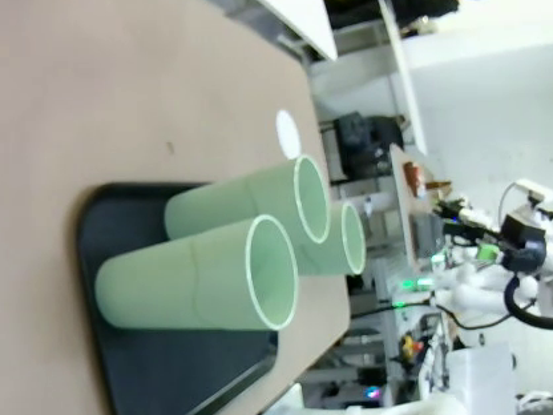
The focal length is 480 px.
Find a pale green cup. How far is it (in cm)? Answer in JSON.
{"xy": [226, 277], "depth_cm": 33.2}
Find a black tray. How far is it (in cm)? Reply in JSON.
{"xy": [170, 379], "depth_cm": 49.0}
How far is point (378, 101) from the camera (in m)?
3.627
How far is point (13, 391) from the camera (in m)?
0.326
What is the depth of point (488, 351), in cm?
222.0
